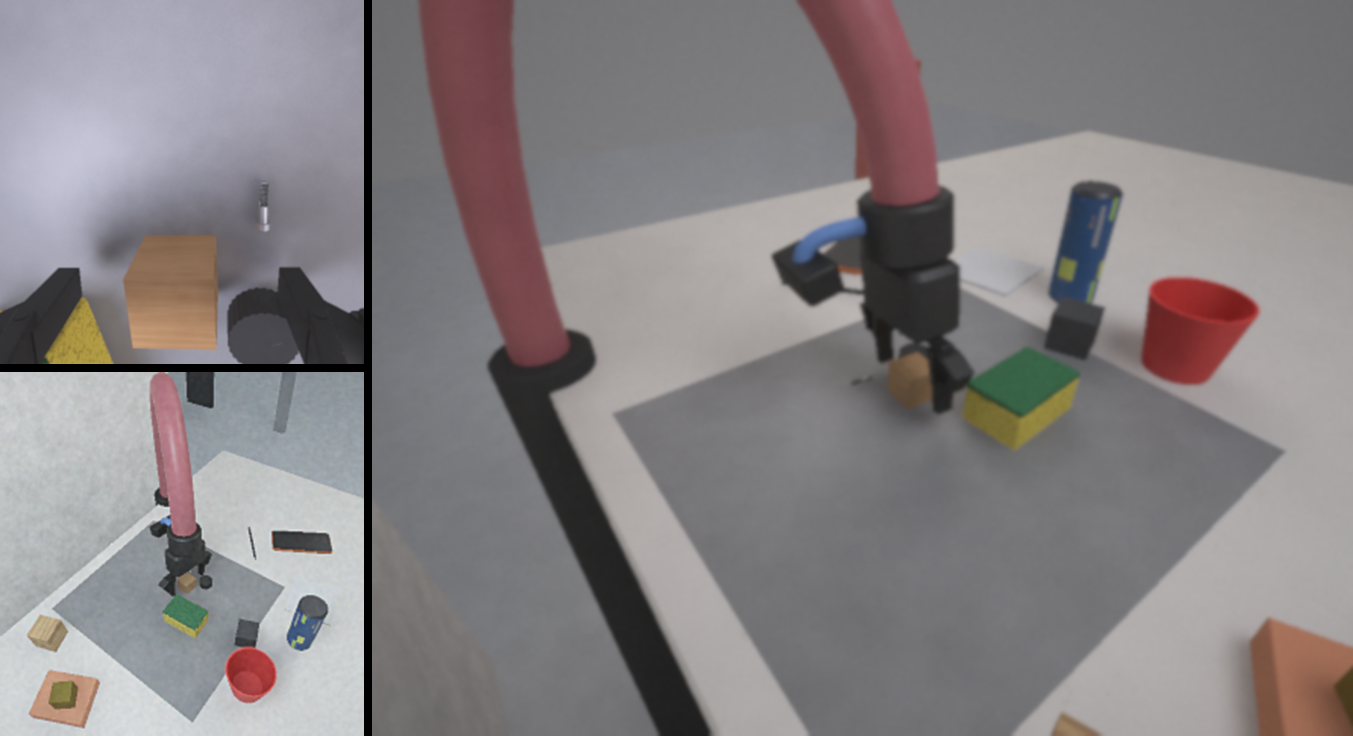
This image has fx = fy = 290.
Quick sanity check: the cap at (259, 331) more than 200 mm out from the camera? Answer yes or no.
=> No.
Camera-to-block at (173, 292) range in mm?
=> 109 mm.
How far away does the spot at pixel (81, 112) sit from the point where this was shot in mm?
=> 124 mm.
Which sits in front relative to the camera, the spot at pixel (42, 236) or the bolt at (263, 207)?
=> The bolt at (263, 207).
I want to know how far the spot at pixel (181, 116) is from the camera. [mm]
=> 118 mm.
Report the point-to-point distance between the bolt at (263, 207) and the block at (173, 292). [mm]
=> 50 mm.
